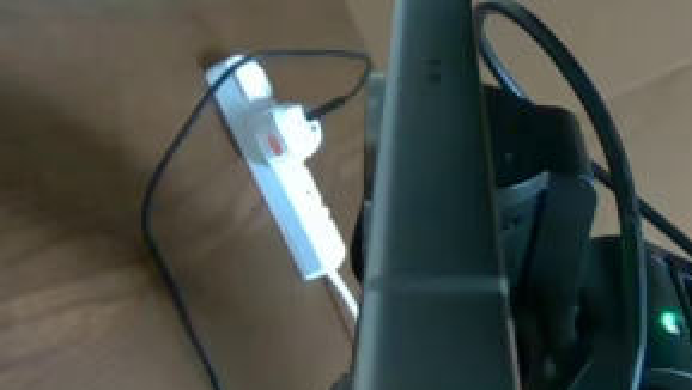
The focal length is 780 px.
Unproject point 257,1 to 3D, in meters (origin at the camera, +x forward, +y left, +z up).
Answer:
(0.837, 0.092, 0.207)

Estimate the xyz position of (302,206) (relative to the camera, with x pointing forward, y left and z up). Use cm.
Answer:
(70.2, 3.6, -1.0)

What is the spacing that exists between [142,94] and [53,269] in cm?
18.1

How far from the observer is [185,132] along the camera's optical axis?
629 millimetres

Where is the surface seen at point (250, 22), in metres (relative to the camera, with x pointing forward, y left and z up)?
(0.806, 0.096, 0.177)

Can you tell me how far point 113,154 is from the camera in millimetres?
551

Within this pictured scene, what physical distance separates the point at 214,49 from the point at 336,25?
323 millimetres

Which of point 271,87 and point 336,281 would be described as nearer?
point 336,281

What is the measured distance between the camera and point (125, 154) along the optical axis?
563mm

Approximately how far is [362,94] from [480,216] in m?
0.94

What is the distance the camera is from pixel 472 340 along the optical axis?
0.07m

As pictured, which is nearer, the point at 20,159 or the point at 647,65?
the point at 20,159

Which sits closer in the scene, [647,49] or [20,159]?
[20,159]

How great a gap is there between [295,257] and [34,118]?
10.69 inches

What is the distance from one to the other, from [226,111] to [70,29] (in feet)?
0.53

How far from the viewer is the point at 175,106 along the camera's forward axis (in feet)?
2.09

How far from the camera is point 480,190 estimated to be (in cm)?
8.8

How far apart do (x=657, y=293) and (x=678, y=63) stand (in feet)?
2.34

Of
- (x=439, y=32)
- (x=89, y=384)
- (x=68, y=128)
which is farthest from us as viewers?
(x=68, y=128)

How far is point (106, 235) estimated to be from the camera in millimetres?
518

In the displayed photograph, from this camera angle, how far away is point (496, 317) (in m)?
0.07

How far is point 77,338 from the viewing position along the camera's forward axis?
1.530 feet

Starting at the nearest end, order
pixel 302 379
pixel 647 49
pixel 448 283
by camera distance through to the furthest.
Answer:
1. pixel 448 283
2. pixel 302 379
3. pixel 647 49
